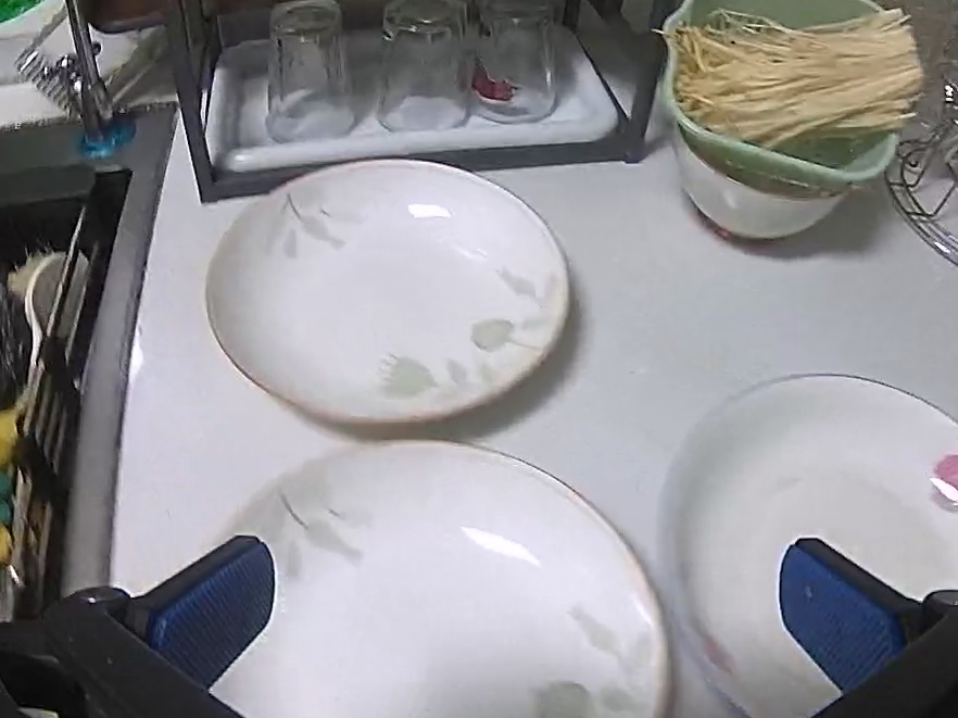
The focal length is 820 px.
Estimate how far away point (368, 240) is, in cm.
45.3
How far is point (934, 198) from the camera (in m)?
0.56
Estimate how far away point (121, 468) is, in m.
0.35
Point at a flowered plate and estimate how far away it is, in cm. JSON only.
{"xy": [376, 290], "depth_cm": 43.5}
